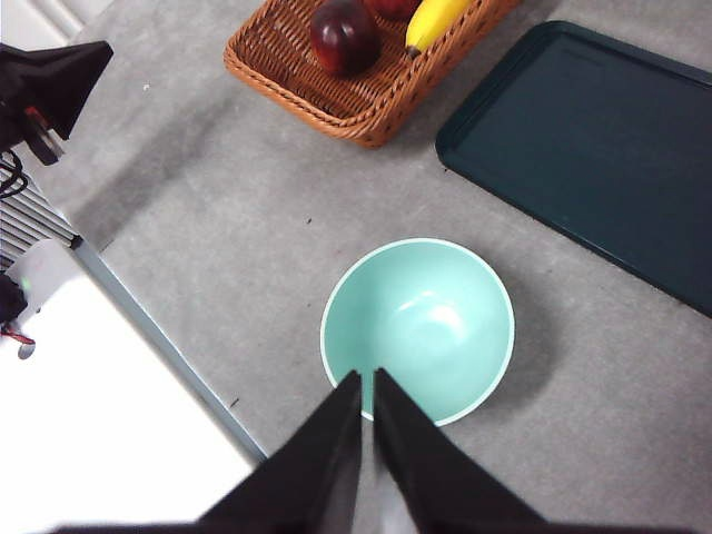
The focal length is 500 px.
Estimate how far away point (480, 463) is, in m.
0.31
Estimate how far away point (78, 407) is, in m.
0.42
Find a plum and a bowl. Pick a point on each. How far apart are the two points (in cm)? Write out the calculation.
Plum: pixel (344, 36), depth ≈ 42.8 cm
Bowl: pixel (418, 327), depth ≈ 35.8 cm
Difference in the image plane ≈ 24.6 cm
Depth difference = 42.8 - 35.8 = 7.0 cm
Total distance = sqrt(difference in the image plane^2 + depth difference^2) = sqrt(24.6^2 + 7.0^2) = 25.6 cm
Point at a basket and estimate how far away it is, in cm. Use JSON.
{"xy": [356, 94], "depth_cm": 46.2}
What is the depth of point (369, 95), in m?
0.46
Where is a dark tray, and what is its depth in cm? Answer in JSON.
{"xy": [589, 146], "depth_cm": 37.6}
